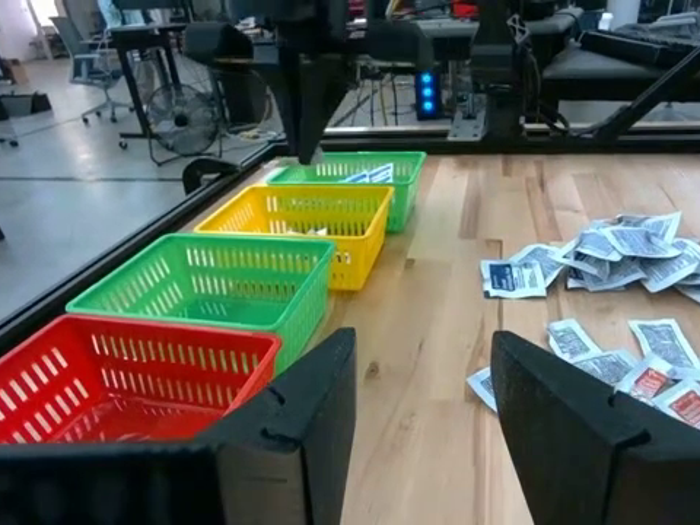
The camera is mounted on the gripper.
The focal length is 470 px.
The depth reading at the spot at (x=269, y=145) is 77.8 cm.
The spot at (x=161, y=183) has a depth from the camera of 325.8 cm.
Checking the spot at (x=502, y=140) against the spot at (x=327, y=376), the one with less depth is the spot at (x=327, y=376).
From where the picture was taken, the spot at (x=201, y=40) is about 36.5 cm away.
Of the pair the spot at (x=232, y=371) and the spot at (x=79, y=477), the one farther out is the spot at (x=232, y=371).
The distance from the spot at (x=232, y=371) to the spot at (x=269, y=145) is 56.4 cm.
